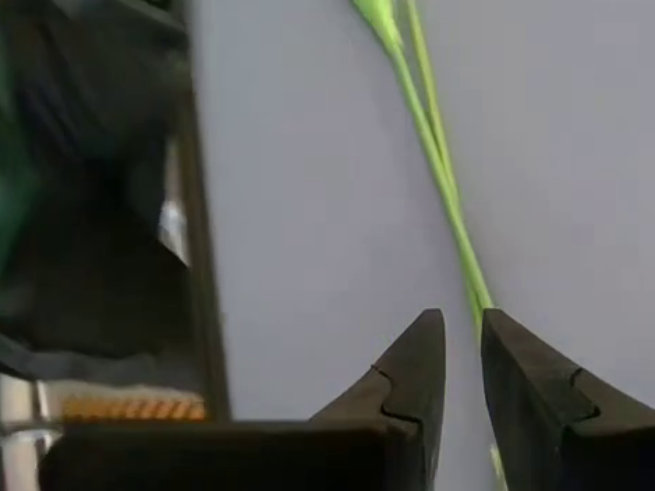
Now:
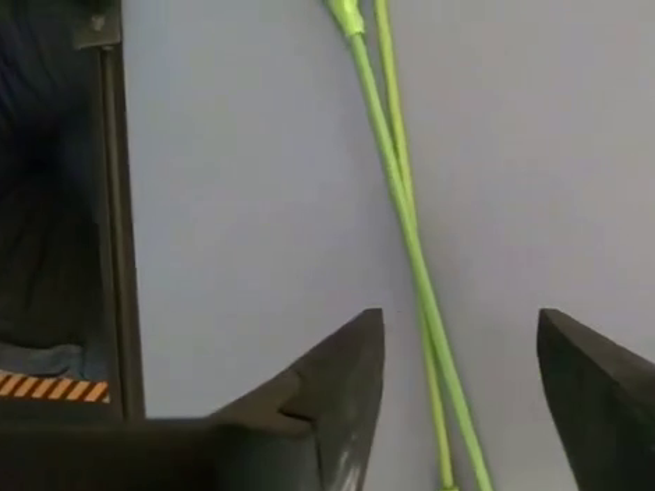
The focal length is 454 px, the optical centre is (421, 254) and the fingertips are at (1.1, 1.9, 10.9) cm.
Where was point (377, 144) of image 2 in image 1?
[421, 145]
